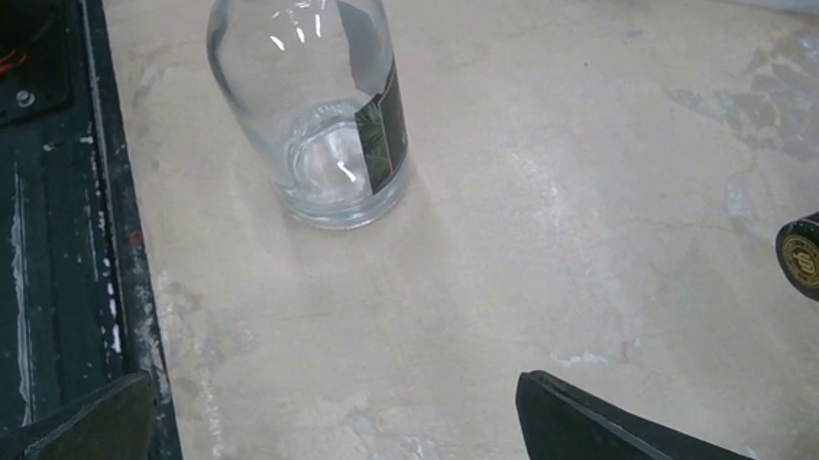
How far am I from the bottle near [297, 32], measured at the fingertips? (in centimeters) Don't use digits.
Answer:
eighteen centimetres
